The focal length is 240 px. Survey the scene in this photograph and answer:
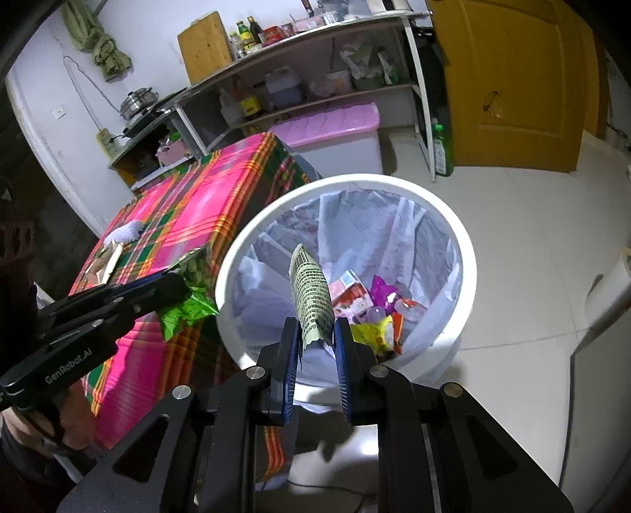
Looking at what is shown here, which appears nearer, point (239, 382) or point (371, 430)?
point (239, 382)

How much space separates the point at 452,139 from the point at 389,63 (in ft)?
1.47

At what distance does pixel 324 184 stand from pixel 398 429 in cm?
27.2

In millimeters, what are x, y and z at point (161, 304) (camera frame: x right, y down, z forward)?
(-96, 24, 131)

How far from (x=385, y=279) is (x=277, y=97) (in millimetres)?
1122

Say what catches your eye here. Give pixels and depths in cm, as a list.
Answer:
- white lined trash bin (465, 252): 17.2 cm
- pale printed wrapper (311, 299): 12.0 cm

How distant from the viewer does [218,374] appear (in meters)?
0.21

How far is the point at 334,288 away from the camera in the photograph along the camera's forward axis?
12.62 inches

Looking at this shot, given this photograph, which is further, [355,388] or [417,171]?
[417,171]

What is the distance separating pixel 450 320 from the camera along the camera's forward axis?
14.6 centimetres

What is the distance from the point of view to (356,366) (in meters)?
0.08

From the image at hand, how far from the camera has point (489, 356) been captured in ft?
1.56

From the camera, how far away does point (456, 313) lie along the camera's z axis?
0.484 ft

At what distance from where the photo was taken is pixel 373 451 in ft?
1.45

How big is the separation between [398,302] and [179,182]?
494 millimetres

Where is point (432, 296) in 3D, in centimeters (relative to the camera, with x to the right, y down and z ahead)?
(14.7, 3.8, 27.4)

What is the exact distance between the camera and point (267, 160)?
1.285ft

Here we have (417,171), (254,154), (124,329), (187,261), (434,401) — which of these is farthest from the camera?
(417,171)
